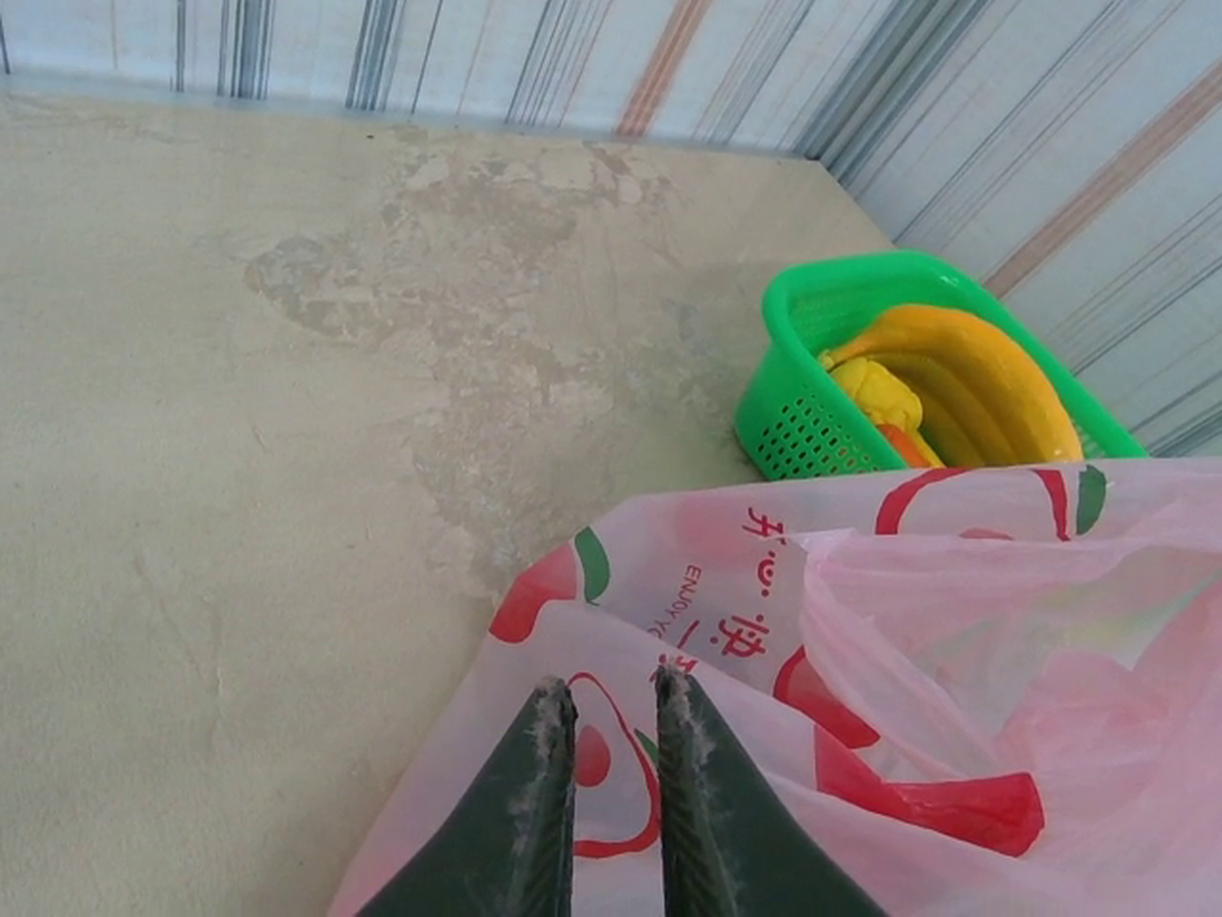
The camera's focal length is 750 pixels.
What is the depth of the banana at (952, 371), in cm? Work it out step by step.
Physical size ≈ 15.0 cm
Endpoints: (872, 324), (1081, 447)
Apparent size = √((1081 − 872)² + (447 − 324)²) = 243 px
Depth = focal length × physical size / apparent size = 750 × 15.0 / 243 = 46.3 cm
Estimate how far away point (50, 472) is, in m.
0.285
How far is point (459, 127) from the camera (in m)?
0.562
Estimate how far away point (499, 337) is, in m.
0.441
